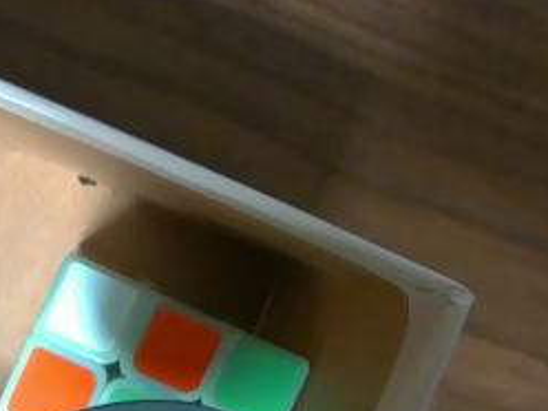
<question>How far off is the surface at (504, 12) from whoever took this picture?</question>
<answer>22.6cm.</answer>
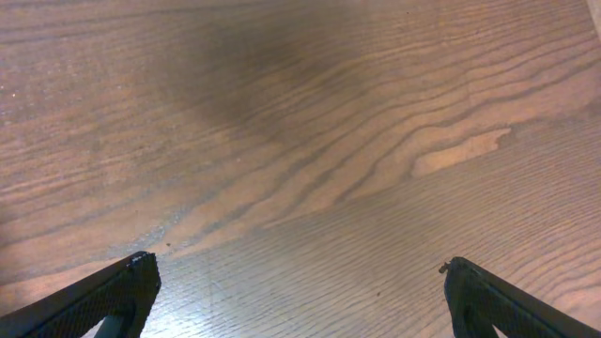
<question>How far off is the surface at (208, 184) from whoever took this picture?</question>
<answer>24.8cm.</answer>
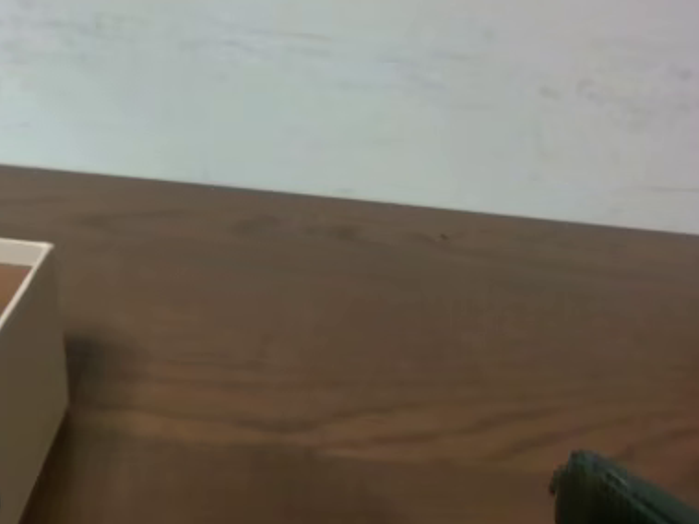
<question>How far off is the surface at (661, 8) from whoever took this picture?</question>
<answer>56.4cm.</answer>
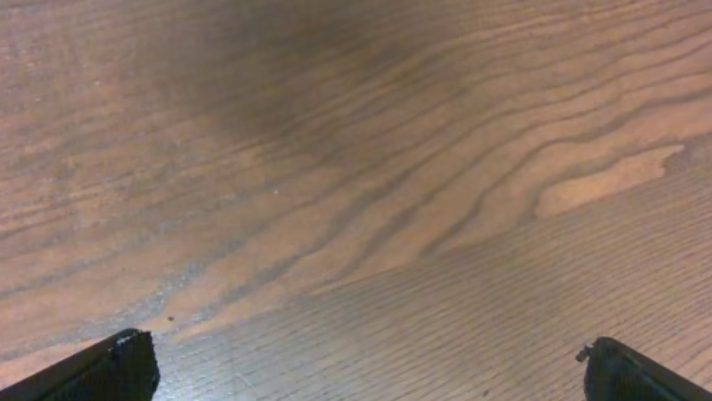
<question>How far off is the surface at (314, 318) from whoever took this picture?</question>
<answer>25.2cm.</answer>
